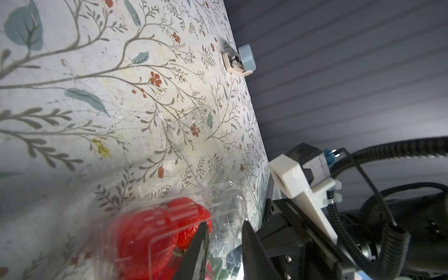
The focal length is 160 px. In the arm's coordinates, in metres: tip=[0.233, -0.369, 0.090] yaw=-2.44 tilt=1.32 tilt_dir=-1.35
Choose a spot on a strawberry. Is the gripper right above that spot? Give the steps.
Strawberry: at (189, 213)
Spot straight below the gripper: (178, 231)
Offset right in the image ≈ 0.012 m
Offset up in the image ≈ 0.013 m
Image right, in the arm's axes = (cos(yaw), sin(yaw)) = (cos(-2.44), sin(-2.44)) = (-0.764, -0.645)
Image up, in the arm's axes = (-sin(yaw), cos(yaw)) = (0.645, -0.764)
Move = offset right × image right + offset up × image up = 0.012 × (-0.764, -0.645) + 0.013 × (0.645, -0.764) = (-0.001, -0.018) m
Target = tip + move = (0.233, -0.369) + (-0.001, -0.018) = (0.232, -0.387) m
Distance to move = √((-0.001)² + (-0.018)²) = 0.018 m
Lined up (within 0.02 m)? 0.018 < 0.02, so yes
